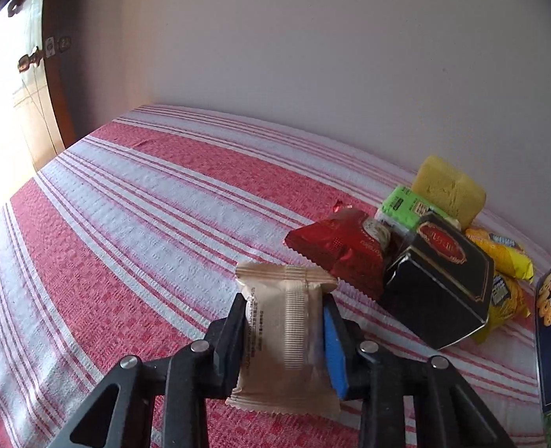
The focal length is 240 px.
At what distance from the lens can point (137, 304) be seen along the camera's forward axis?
0.121 m

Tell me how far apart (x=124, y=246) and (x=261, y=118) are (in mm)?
259

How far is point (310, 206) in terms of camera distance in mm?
191

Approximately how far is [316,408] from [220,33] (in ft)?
1.311

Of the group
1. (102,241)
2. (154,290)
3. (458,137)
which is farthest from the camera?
(458,137)

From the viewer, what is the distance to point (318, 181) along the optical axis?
21.8 cm

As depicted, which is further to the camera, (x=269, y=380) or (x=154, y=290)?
(x=154, y=290)

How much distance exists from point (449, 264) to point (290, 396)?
0.095 m

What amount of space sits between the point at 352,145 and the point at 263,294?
254 millimetres

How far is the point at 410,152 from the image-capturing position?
0.257 m

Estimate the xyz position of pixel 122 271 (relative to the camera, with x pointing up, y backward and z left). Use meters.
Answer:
(-0.030, -0.135, 0.102)

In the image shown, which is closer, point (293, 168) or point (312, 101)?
point (293, 168)

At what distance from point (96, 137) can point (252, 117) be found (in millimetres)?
247

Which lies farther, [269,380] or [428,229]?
[428,229]

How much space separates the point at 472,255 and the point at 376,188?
0.428ft

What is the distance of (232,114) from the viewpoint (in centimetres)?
32.8

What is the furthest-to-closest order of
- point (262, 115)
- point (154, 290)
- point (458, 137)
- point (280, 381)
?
point (262, 115) → point (458, 137) → point (154, 290) → point (280, 381)

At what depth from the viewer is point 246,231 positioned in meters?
0.168

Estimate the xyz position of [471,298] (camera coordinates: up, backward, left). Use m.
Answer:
(-0.034, -0.083, -0.093)

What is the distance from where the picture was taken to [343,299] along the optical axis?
0.444 ft

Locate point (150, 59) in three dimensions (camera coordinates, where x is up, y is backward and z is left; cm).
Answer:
(30.8, -32.7, 23.3)

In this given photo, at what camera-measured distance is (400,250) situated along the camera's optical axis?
0.113m

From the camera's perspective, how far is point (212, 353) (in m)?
0.072
